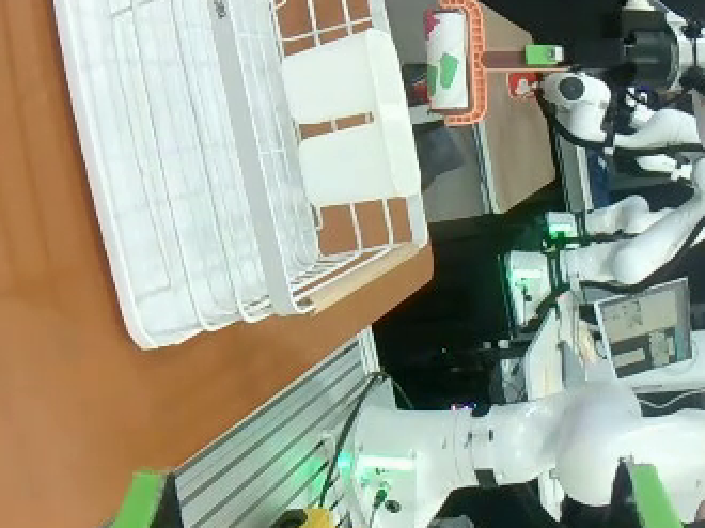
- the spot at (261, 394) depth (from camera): 66.3 centimeters.
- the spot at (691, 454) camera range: 78.4 centimeters.
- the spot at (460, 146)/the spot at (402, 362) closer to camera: The spot at (460, 146).
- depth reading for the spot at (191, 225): 60.6 centimeters.
